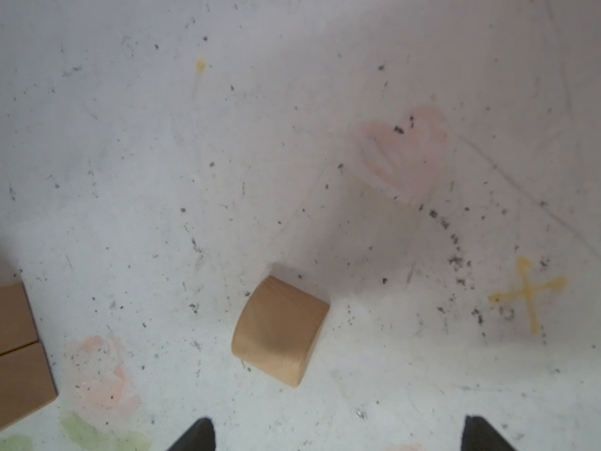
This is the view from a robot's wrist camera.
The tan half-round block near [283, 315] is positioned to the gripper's left.
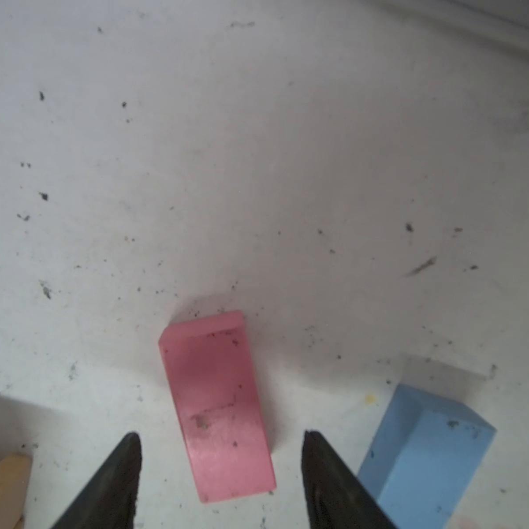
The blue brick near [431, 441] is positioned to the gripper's right.
